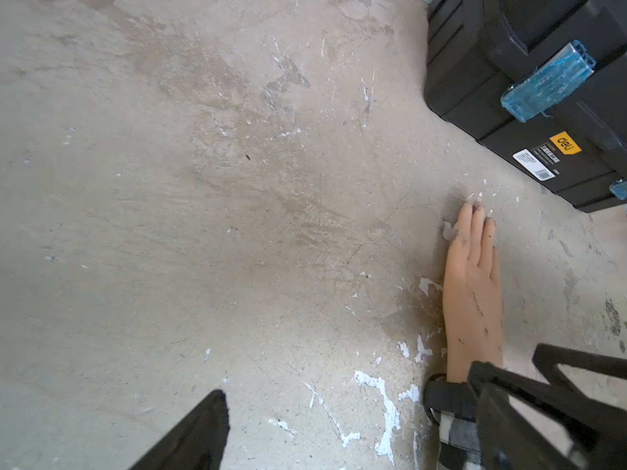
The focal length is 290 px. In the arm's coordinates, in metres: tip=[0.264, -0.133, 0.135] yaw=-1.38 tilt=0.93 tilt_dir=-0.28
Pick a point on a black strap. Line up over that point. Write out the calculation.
Black strap: at (447, 396)
Where the gripper would land: (259, 376)
Gap right in the picture ≈ 0.142 m
Gap up in the picture ≈ -0.018 m
Picture right, in the arm's axes = (cos(yaw), sin(yaw)) = (cos(-1.38), sin(-1.38)) = (0.190, -0.982)
Picture up, in the arm's axes = (-sin(yaw), cos(yaw)) = (0.982, 0.190)
Move = gap right × picture right + gap up × picture up = 0.142 × (0.190, -0.982) + (-0.018) × (0.982, 0.190) = (0.009, -0.143) m
New position = tip + move = (0.264, -0.133) + (0.009, -0.143) = (0.273, -0.276) m
Distance to move = √(0.009² + (-0.143)²) = 0.143 m
Lined up before the move (within 0.02 m)? 0.143 ≥ 0.02, so no
